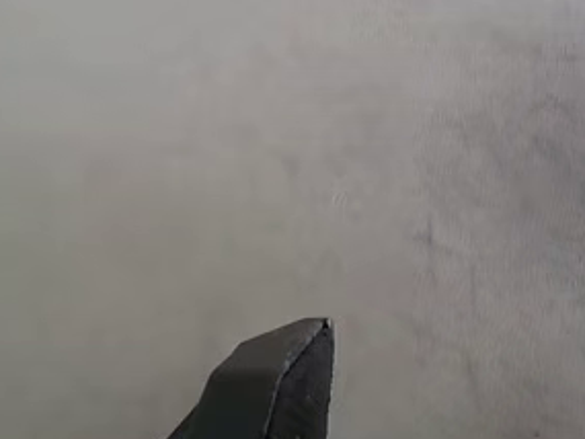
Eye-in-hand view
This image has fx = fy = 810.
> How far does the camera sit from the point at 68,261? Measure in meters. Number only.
0.151
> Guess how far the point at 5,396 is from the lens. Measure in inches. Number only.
5.1
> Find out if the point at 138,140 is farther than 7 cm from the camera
yes
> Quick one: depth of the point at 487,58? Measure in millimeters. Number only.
198
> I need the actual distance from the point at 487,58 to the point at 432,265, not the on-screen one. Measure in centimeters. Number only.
7.0
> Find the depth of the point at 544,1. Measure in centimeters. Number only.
21.6
